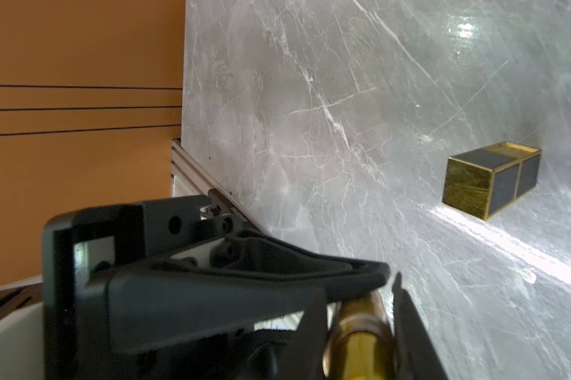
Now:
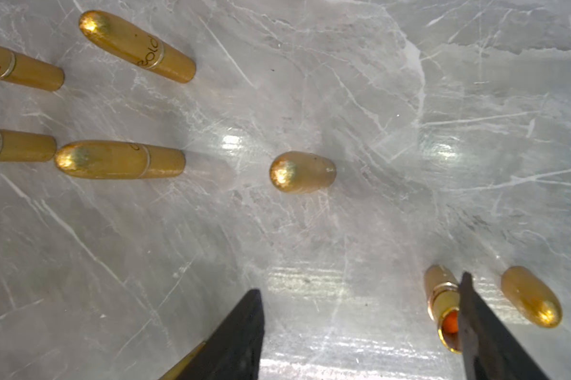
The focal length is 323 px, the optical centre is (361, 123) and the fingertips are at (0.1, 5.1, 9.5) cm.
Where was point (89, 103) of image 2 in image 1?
out of view
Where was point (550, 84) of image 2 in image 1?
out of view
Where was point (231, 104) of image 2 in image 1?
out of view
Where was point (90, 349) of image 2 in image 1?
[408, 128]
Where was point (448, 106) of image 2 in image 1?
out of view
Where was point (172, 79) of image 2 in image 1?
out of view
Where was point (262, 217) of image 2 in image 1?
out of view
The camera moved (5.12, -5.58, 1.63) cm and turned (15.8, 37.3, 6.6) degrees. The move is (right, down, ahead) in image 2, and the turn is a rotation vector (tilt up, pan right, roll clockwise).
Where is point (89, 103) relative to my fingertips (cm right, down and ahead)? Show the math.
In image 1: out of view, so can't triangulate
Depth by eye ≈ 23.2 cm
Right of the camera = (x - centre x) · depth / focal length = (89 - 361) · 23.2 / 323 = -19.5 cm
Down from the camera = (y - centre y) · depth / focal length = (103 - 123) · 23.2 / 323 = -1.4 cm
From the fingertips = (right, down, depth) - fingertips = (-19.5, -1.4, 23.2) - (0.1, 5.1, 9.5) = (-19.6, -6.5, 13.7) cm
Between the fingers? no
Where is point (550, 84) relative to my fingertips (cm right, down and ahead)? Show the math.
In image 1: out of view, so can't triangulate
Depth by eye ≈ 19.7 cm
Right of the camera ≈ 11.6 cm
Down from the camera ≈ -2.2 cm
From the fingertips = (right, down, depth) - fingertips = (11.6, -2.2, 19.7) - (0.1, 5.1, 9.5) = (11.5, -7.3, 10.2) cm
Between the fingers? no
